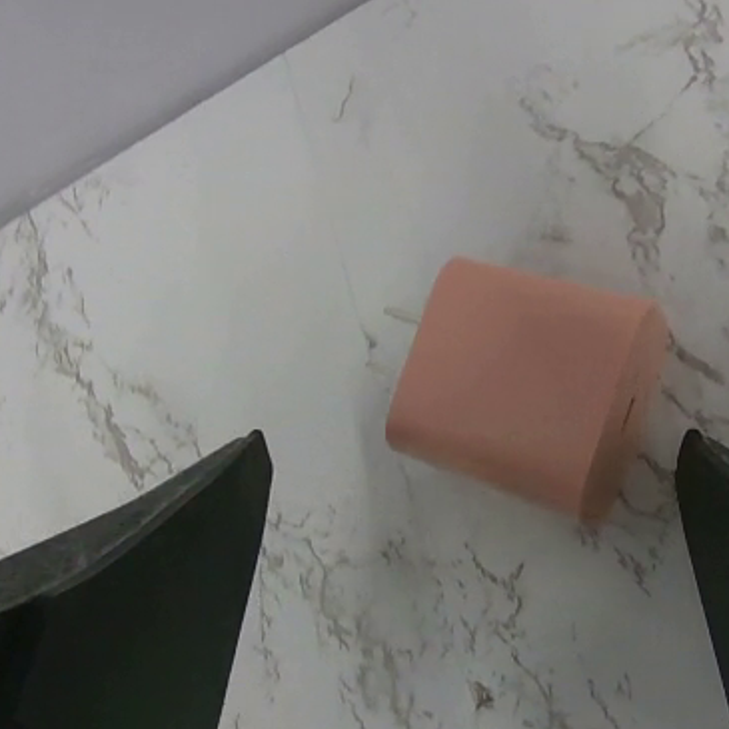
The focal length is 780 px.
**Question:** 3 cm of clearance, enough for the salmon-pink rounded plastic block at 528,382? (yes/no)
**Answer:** No.

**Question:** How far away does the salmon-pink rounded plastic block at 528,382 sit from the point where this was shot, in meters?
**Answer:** About 0.143 m.

